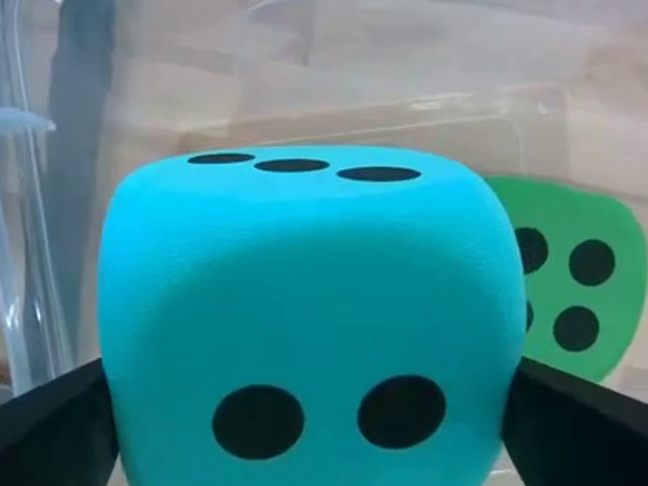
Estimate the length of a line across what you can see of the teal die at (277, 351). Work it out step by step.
True size ~ 7.2 cm
Endpoints: (102, 351), (520, 351)
Apparent size = 520 - 102 = 418 px
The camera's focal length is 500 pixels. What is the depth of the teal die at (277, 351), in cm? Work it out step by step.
Depth = focal length * true size / apparent size = 500 * 7.2 / 418 = 8.6 cm
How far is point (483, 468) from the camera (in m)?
0.09
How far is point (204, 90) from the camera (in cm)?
25.8
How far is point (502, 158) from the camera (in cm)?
26.1
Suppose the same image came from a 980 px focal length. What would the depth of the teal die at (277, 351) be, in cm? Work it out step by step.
Depth = focal length * true size / apparent size = 980 * 7.2 / 418 = 16.9 cm
